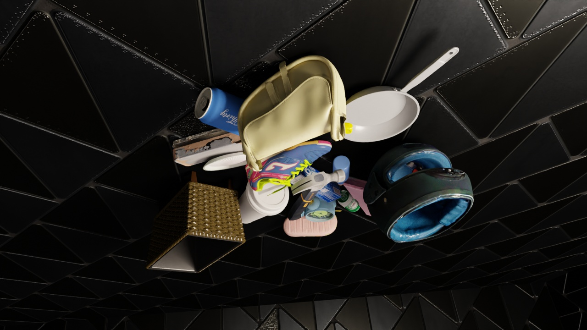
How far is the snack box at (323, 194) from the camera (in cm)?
126.9
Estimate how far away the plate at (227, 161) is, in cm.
110.8
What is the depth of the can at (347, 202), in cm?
142.1
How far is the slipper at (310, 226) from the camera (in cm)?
154.8
